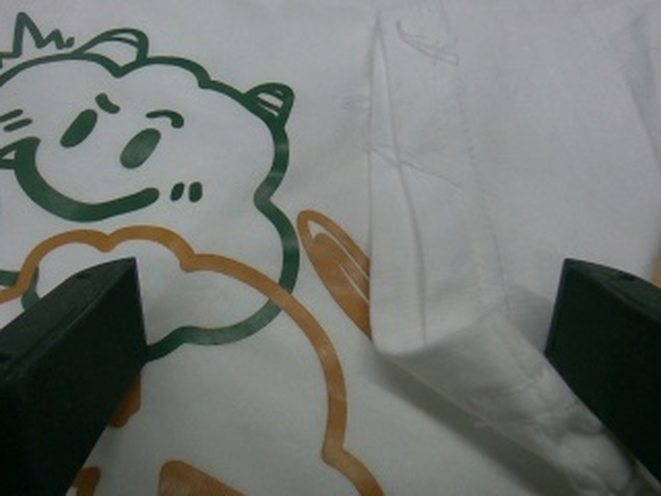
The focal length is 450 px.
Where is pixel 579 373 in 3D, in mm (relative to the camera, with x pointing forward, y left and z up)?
(81, -44, -22)

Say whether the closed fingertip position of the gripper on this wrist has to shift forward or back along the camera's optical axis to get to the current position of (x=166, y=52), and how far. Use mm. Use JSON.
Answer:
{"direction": "forward", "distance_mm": 19}

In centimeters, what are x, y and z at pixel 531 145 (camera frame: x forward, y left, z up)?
(11.4, -5.0, 2.5)

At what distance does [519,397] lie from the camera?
0.080 metres

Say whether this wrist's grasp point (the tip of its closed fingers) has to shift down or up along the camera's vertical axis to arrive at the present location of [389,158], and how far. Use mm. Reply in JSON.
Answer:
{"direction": "up", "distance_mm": 27}

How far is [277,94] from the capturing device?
121 millimetres

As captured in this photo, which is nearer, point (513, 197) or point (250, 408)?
point (250, 408)

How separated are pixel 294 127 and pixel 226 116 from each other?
19mm

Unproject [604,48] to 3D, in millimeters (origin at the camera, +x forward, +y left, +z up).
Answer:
(138, -82, 60)

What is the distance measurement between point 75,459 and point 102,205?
0.056 metres

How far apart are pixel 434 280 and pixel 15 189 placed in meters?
0.097

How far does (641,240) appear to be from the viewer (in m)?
0.100

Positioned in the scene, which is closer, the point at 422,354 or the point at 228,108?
the point at 422,354

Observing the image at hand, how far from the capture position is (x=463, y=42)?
138 mm

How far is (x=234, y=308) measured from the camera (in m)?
0.090

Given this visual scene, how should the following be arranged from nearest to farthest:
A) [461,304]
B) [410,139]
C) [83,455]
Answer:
[83,455] → [461,304] → [410,139]

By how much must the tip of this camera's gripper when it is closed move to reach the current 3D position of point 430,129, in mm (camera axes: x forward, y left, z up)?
(1, -22, 36)

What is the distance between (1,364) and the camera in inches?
2.12

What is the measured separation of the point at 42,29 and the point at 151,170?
78mm

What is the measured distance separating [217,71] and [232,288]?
0.070 metres

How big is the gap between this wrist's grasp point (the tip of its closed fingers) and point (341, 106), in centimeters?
4.4

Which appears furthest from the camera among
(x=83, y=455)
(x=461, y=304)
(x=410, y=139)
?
(x=410, y=139)

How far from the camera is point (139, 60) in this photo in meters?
0.129

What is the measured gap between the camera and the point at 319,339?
8.8 cm

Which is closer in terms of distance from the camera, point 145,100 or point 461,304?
point 461,304

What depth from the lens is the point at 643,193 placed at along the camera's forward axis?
10.6 cm

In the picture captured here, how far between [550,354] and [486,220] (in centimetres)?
3.1
